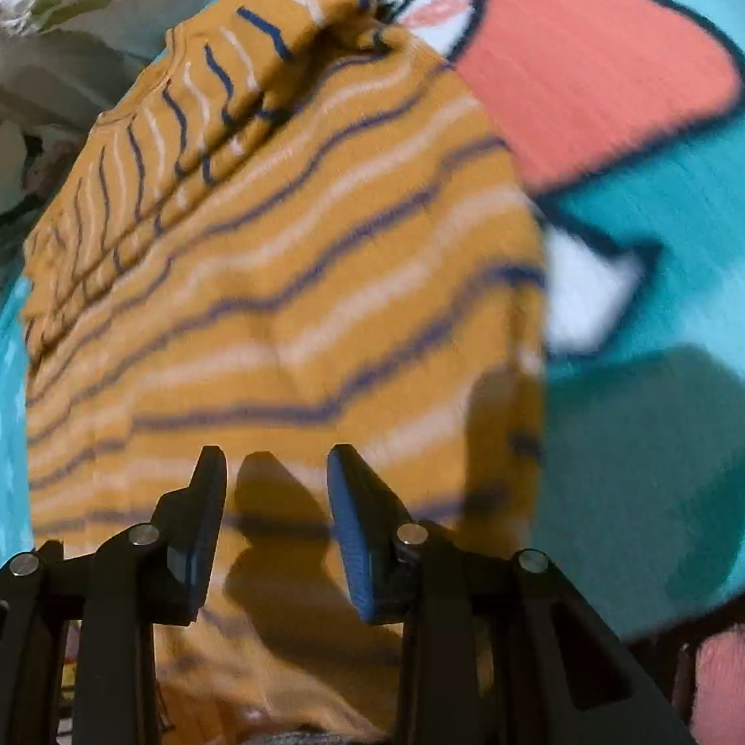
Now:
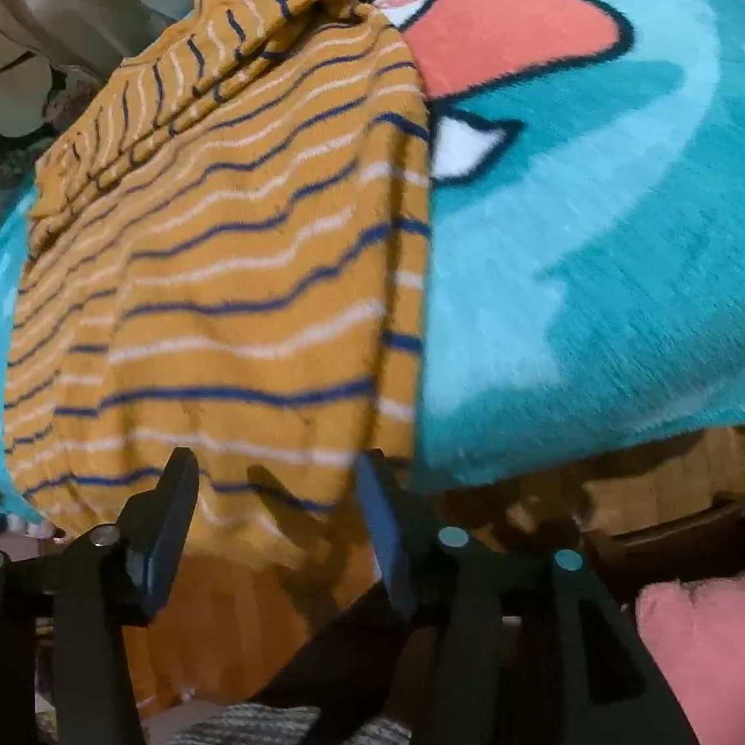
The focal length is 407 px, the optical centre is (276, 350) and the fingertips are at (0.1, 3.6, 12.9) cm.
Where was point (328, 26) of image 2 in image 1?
[345, 62]
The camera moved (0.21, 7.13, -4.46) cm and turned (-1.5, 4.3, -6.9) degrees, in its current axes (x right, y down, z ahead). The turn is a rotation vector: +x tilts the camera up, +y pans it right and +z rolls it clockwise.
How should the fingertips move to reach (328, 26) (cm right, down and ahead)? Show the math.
Same point in image 1: (345, 62)
Lens distortion: too large to triangulate
Estimated depth ≈ 18.5 cm
Right of the camera ≈ 3.1 cm
Down from the camera ≈ -19.4 cm
From the fingertips = (right, down, depth) - fingertips = (3.1, -19.4, 18.5) - (0.1, 3.6, 12.9) = (3.0, -23.0, 5.6) cm
Between the fingers? no
